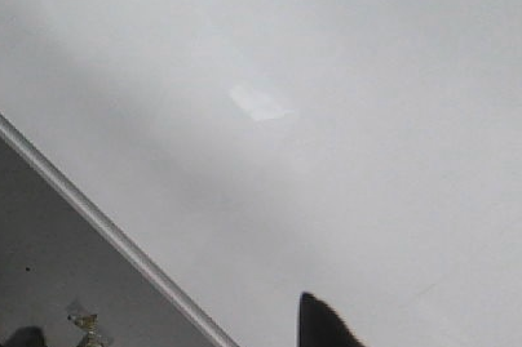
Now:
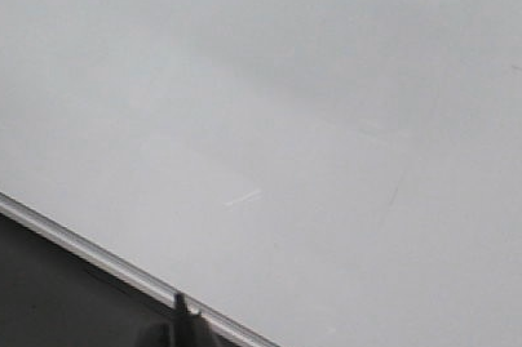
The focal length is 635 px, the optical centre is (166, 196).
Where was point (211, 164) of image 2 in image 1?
[238, 181]
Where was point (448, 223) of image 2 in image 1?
[475, 334]
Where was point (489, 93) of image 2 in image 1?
out of view
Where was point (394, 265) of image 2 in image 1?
[401, 345]
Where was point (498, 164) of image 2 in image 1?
out of view
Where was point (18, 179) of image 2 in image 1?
[28, 115]
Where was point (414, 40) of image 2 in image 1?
[518, 149]
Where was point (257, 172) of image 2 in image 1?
[287, 207]
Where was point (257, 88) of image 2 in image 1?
[315, 127]
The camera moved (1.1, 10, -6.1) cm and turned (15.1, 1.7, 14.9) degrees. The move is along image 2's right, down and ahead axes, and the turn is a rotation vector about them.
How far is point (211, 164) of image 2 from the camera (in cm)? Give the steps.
Same point in image 1: (238, 181)
Lens distortion: small
Without the rotation = (238, 181) rotated by (-15.1, -1.7, -14.9) degrees = (236, 333)
Disparity in y = 333 - 164 = 169 px
Pixels from centre = 333 - 196 = 137 px
Depth = (focal length × move down - pixels from centre × move ahead) / disparity = (635 × 10 - 137 × (-6.1)) / 169 = (6350 - (-835.7)) / 169 = 7185.7 / 169 = 42.5 cm
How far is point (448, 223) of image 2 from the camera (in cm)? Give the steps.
Same point in image 1: (475, 334)
Lens distortion: small
Without the rotation = (475, 334) rotated by (-15.1, -1.7, -14.9) degrees = (525, 427)
Disparity in y = 427 - 223 = 204 px
Pixels from centre = 427 - 196 = 231 px
Depth = (focal length × move down - pixels from centre × move ahead) / disparity = (635 × 10 - 231 × (-6.1)) / 204 = (6350 - (-1409.1)) / 204 = 7759.1 / 204 = 38.0 cm
